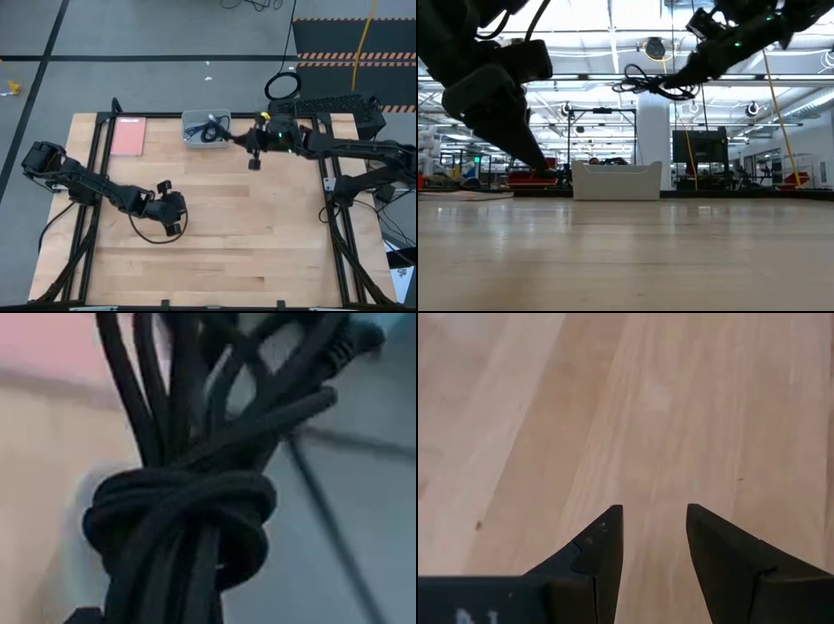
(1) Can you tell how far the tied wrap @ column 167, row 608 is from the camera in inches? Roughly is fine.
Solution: 4 in
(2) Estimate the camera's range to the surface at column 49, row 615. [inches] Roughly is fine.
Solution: 14 in
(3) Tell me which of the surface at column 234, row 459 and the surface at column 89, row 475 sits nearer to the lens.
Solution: the surface at column 234, row 459
